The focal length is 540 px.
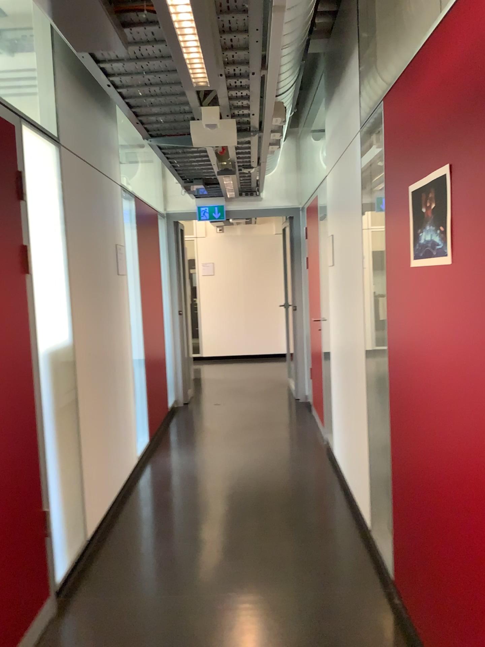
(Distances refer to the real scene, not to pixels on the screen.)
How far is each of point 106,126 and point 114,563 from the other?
8.68ft

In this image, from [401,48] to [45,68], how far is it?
5.58 feet

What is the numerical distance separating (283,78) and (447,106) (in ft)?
4.89

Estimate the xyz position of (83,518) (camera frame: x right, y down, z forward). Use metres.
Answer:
(-0.85, 1.04, 2.88)

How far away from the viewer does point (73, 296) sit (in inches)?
111

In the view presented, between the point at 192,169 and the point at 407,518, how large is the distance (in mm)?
3145

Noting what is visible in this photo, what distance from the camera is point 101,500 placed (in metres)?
3.18

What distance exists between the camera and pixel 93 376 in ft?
10.2

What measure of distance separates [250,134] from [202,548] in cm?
244

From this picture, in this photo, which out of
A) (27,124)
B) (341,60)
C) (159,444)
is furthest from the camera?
(159,444)

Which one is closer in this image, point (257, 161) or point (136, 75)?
point (136, 75)

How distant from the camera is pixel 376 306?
8.61 feet

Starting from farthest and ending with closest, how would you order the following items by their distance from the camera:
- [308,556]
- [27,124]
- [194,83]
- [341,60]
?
[341,60] > [308,556] > [27,124] > [194,83]

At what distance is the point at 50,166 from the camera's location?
2.62 meters

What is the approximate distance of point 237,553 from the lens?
2.82m

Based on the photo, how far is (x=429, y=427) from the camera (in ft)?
5.78

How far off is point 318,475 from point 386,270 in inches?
80.5

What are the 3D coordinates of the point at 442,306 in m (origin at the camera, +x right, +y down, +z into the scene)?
(0.59, -0.05, 1.60)

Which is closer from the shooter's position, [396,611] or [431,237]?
[431,237]

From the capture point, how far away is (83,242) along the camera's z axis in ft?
10.1

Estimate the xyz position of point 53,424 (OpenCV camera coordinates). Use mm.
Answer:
(-866, 468, 2457)

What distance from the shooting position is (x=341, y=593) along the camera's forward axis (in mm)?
2438

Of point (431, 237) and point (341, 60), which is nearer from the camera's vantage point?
point (431, 237)
